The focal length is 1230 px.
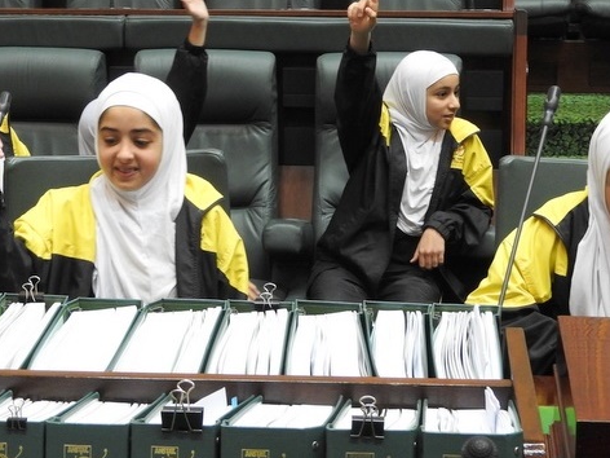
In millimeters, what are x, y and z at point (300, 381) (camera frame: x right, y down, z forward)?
(-5, 153, 1242)

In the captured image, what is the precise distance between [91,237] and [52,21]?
49.3 inches

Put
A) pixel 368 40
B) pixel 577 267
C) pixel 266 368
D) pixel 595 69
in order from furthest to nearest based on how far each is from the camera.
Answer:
pixel 595 69 > pixel 368 40 > pixel 577 267 > pixel 266 368

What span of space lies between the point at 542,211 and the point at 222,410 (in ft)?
3.40

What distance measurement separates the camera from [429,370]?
132 cm

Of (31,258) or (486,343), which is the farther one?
(31,258)

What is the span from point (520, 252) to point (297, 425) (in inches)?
39.6

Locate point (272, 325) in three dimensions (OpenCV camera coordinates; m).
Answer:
(-0.04, 0.11, 1.43)

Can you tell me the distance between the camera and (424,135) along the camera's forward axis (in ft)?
9.72

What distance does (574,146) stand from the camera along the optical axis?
403cm

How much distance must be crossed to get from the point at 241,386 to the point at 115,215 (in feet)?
3.47

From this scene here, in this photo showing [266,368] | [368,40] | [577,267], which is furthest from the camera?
[368,40]

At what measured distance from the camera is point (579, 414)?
1.08 m

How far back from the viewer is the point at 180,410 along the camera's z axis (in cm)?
112

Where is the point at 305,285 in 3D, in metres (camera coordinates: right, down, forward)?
(0.00, 0.14, 2.97)

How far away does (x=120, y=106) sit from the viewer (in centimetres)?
223

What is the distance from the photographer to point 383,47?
3.21 m

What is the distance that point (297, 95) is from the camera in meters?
3.25

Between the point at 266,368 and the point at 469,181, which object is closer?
the point at 266,368

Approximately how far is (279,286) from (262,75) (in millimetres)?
538

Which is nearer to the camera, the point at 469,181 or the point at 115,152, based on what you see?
the point at 115,152

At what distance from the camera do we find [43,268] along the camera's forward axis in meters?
2.20

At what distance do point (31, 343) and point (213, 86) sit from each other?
5.87 feet
